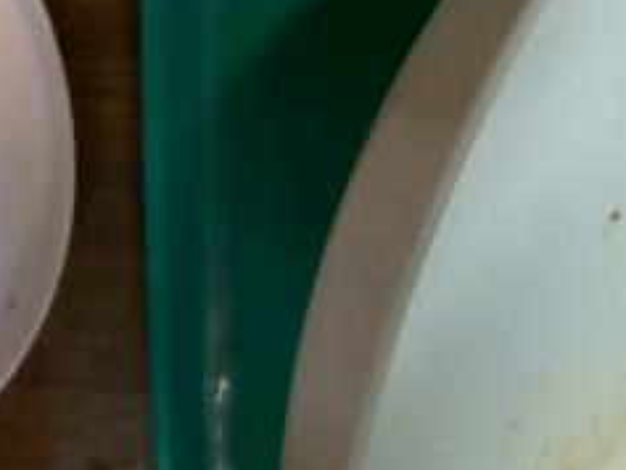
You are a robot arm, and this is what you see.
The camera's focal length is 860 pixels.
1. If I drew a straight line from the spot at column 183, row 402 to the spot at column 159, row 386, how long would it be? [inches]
0.3in.
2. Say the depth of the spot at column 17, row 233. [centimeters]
21.3cm.
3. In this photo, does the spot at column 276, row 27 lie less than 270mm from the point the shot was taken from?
Yes.
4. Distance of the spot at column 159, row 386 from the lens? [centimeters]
22.0cm.
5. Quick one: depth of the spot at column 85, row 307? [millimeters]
222mm.
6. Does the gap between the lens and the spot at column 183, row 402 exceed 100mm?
Yes.
